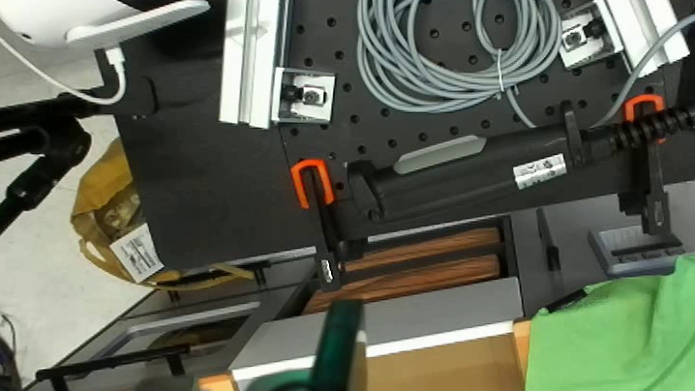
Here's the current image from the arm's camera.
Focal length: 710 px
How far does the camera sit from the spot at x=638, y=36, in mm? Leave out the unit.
628
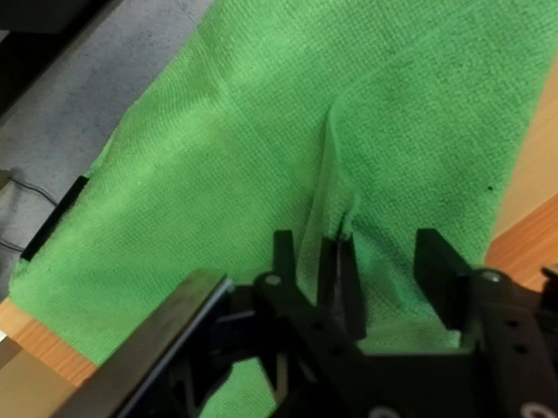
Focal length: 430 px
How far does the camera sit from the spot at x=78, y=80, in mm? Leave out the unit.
750
